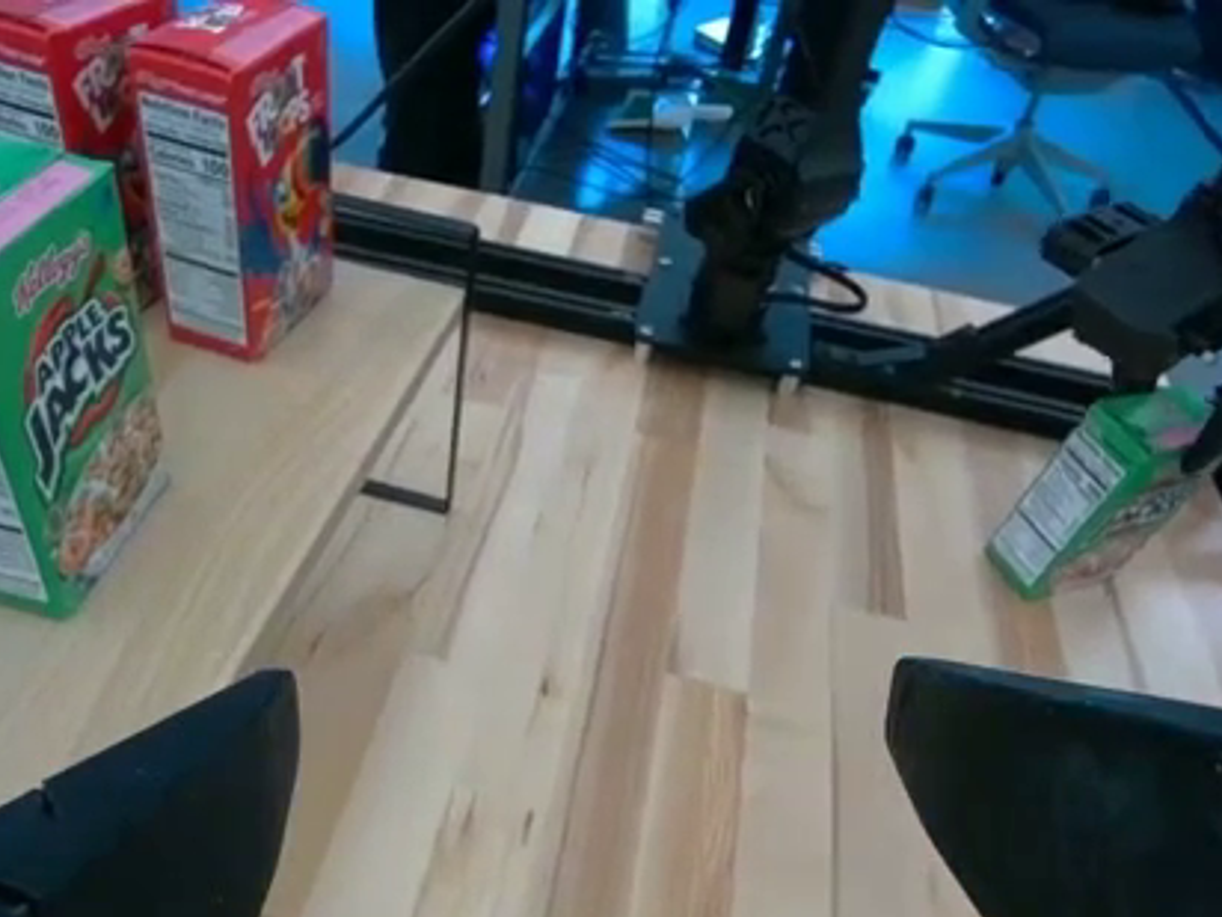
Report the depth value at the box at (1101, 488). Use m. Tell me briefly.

The depth of the box at (1101, 488) is 0.522 m.

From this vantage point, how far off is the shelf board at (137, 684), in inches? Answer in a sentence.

The camera is separated from the shelf board at (137, 684) by 11.4 in.

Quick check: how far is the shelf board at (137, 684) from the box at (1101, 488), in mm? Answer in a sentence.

Measured point to point, the shelf board at (137, 684) and the box at (1101, 488) are 502 mm apart.

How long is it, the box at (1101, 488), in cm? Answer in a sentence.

In the real world, the longest dimension of the box at (1101, 488) is about 14.3 cm.

